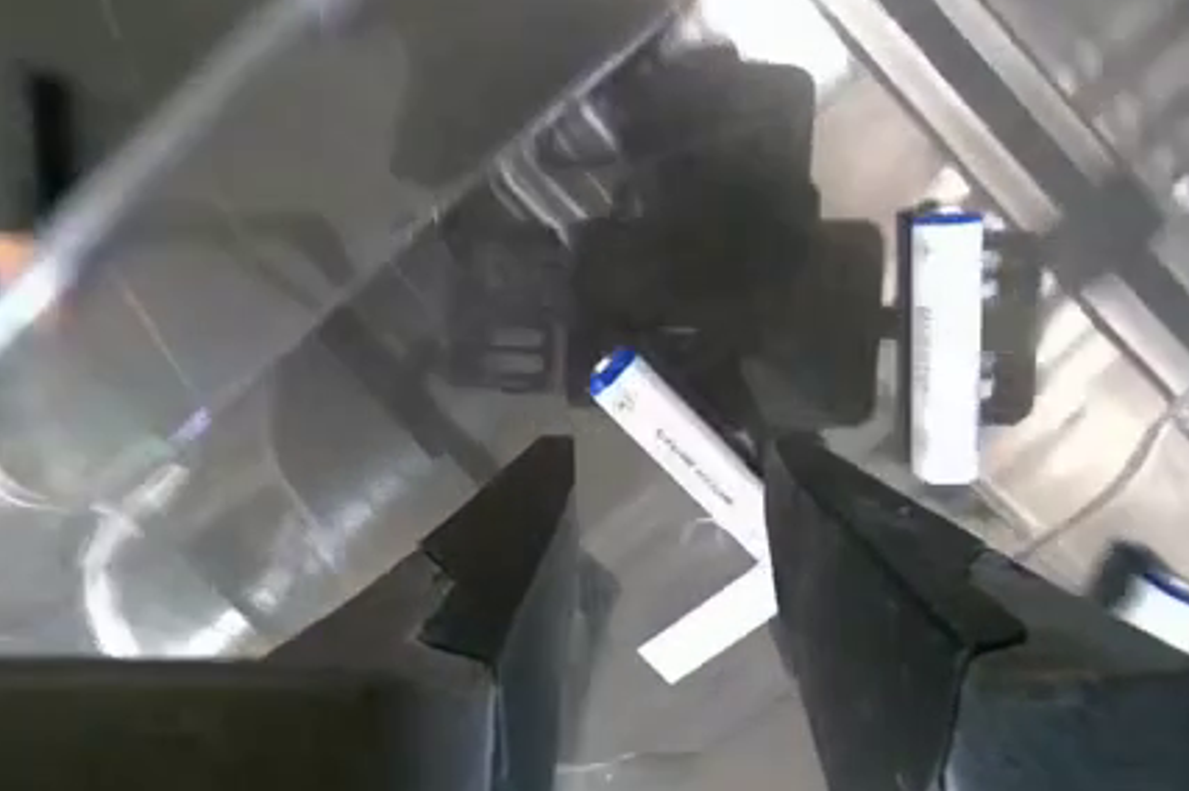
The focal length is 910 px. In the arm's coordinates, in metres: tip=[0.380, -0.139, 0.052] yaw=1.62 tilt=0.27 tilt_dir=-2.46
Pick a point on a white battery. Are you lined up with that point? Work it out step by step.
White battery: pixel (678, 455)
Spot straight below the gripper: (684, 400)
Error right in the image ≈ 0.000 m
Error up in the image ≈ -0.009 m
Image right, in the arm's axes = (cos(yaw), sin(yaw)) = (cos(1.62), sin(1.62)) = (-0.049, 0.999)
Image up, in the arm's axes = (-sin(yaw), cos(yaw)) = (-0.999, -0.049)
Move = error right × image right + error up × image up = 0.000 × (-0.049, 0.999) + (-0.009) × (-0.999, -0.049) = (0.009, 0.000) m
Target = tip + move = (0.380, -0.139) + (0.009, 0.000) = (0.389, -0.139) m
Distance to move = √(0.009² + 0.000²) = 0.009 m
Lined up (within 0.02 m)? 0.009 < 0.02, so yes
